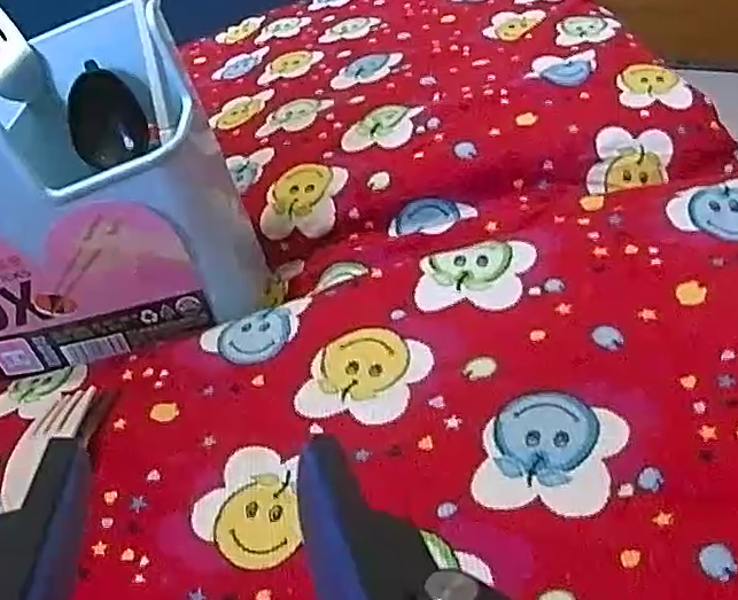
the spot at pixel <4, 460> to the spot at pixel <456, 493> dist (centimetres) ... 14.8
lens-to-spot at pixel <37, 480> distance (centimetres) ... 9.6
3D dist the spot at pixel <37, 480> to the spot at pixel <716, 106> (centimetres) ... 145.5
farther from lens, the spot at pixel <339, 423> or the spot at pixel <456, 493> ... spot at pixel <339, 423>
